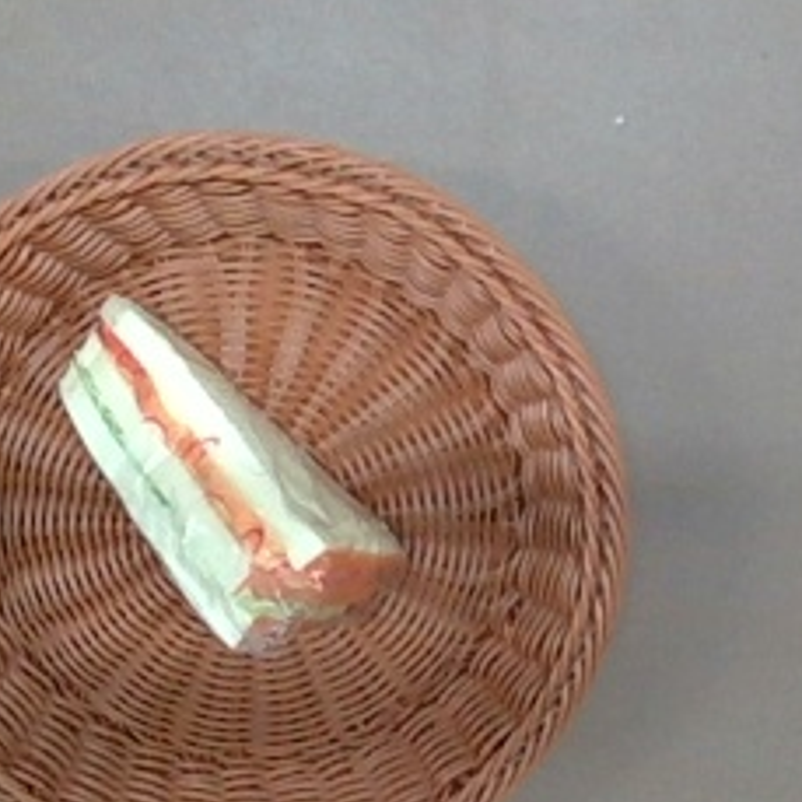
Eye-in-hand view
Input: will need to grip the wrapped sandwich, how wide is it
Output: ~5.9 centimetres
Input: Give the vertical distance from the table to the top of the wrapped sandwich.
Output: ~13.1 centimetres
